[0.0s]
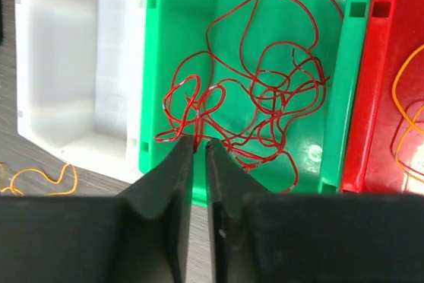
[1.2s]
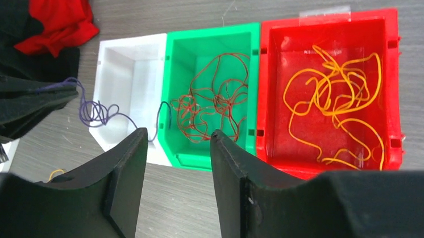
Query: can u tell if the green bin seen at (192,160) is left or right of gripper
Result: Right
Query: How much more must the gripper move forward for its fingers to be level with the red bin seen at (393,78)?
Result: 7.2 cm
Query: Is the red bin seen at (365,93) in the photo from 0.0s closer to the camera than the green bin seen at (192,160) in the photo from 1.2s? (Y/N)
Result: Y
